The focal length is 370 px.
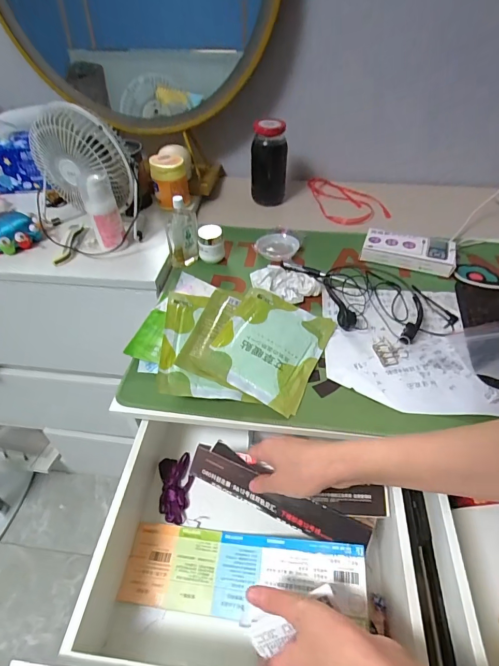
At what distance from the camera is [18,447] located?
3.882 ft

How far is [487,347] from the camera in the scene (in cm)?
45.7

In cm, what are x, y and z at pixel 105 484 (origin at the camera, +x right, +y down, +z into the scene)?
(-44.1, 46.4, 112.9)

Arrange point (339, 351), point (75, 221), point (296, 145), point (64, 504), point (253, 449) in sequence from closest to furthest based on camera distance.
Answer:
1. point (253, 449)
2. point (339, 351)
3. point (75, 221)
4. point (296, 145)
5. point (64, 504)

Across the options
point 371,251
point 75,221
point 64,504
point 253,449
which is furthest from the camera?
point 64,504

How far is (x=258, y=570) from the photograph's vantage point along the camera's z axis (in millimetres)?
388

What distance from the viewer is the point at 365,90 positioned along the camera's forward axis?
639 mm

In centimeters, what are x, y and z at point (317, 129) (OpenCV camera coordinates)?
(12.9, -38.9, 70.6)

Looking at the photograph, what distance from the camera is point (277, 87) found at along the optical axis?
0.580 m

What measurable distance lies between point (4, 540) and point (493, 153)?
5.188ft

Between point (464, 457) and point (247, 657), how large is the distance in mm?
279

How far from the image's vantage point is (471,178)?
857 millimetres

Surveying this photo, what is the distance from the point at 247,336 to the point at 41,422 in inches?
28.51

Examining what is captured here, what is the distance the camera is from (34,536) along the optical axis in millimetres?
1034

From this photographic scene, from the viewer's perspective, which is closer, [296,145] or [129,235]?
[129,235]

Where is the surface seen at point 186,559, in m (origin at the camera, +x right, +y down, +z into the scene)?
(-0.069, 0.248, 0.404)

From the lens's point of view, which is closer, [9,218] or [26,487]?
[9,218]

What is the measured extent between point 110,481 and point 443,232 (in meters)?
1.158

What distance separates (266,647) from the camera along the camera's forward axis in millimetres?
317

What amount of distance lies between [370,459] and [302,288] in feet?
0.918

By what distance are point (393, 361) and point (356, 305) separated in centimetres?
10.0

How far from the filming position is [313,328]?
48.7 centimetres

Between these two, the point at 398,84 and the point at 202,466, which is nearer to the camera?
the point at 202,466
